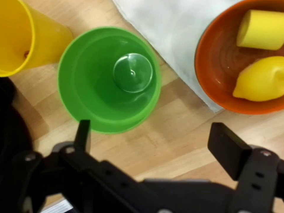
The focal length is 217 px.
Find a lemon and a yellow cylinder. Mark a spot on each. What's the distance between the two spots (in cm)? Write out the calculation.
Lemon: pixel (266, 79), depth ≈ 21.7 cm
Yellow cylinder: pixel (265, 29), depth ≈ 21.1 cm
Offset across the image ≈ 4.8 cm
Depth offset = 21.7 - 21.1 = 0.6 cm
Straight-line distance = √(offset across the image² + depth offset²) = √(4.8² + 0.6²) = 4.8 cm
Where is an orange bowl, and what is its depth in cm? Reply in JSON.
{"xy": [217, 73], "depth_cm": 26.6}
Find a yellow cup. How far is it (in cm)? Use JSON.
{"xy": [52, 41], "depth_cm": 25.6}
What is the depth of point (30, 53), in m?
0.221
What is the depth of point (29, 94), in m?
0.376
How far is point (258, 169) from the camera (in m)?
0.095
